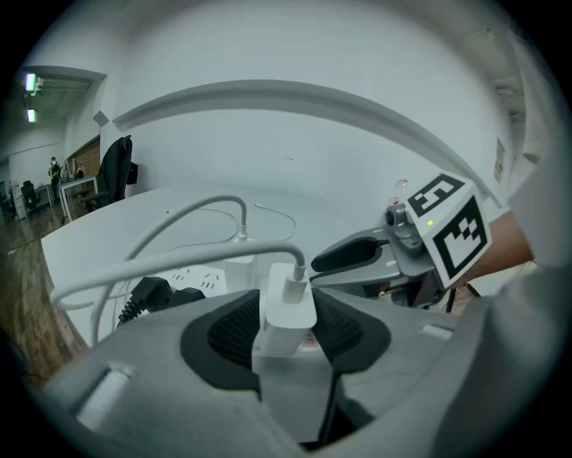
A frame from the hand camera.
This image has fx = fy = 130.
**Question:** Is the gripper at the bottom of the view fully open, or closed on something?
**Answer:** Closed on a white charger.

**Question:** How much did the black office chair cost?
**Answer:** Can't tell from the photo.

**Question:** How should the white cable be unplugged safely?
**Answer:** Pull by the connector, not the cord.

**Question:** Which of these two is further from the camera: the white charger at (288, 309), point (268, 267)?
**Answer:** point (268, 267)

